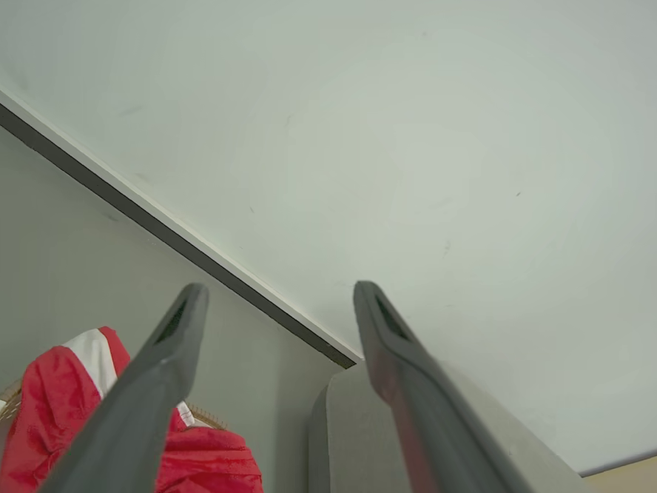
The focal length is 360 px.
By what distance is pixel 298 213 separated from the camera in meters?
0.737

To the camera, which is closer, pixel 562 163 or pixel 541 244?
pixel 562 163

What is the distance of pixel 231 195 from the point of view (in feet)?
2.299

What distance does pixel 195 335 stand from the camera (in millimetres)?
88

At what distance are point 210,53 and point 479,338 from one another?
2.946 feet

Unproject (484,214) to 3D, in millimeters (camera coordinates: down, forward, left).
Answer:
(-62, 768, -304)

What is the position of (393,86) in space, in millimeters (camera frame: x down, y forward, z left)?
(-258, 616, -102)

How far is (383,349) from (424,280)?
0.806 m

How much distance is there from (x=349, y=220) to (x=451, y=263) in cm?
25.6

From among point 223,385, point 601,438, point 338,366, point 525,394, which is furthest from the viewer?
point 601,438

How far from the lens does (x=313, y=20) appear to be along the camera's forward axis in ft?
1.805

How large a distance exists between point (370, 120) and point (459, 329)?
1.934ft

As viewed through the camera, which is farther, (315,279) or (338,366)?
(338,366)

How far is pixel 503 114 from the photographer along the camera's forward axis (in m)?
0.657

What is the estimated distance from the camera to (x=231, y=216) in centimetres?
72.9

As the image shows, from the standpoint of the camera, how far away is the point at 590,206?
772mm

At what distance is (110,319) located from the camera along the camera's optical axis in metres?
0.547

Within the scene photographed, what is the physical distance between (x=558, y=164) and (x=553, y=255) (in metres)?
0.215

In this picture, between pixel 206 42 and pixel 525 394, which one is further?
pixel 525 394

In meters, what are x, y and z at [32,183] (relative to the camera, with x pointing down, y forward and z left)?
(-0.113, 0.567, 0.519)

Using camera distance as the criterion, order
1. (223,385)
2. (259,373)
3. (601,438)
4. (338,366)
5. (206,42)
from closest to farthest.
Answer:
(206,42) < (223,385) < (259,373) < (338,366) < (601,438)

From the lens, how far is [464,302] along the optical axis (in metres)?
0.908

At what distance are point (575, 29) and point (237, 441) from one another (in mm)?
758
